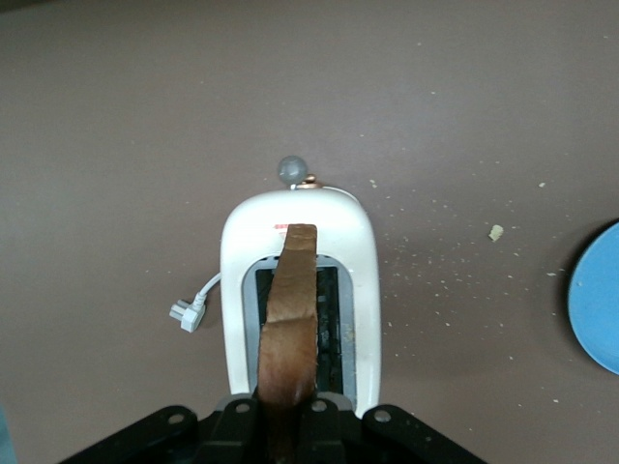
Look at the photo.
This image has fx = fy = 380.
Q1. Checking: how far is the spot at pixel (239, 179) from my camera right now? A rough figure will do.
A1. 0.45 m or so.

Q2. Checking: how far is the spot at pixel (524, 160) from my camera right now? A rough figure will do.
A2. 0.43 m or so.

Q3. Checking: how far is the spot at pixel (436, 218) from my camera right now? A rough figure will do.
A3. 0.44 m or so.

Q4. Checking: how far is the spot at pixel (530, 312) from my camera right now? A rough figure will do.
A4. 0.45 m or so.

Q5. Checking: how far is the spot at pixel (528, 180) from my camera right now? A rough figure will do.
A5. 0.43 m or so.

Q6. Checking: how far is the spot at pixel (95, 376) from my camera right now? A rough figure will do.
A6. 0.50 m or so.

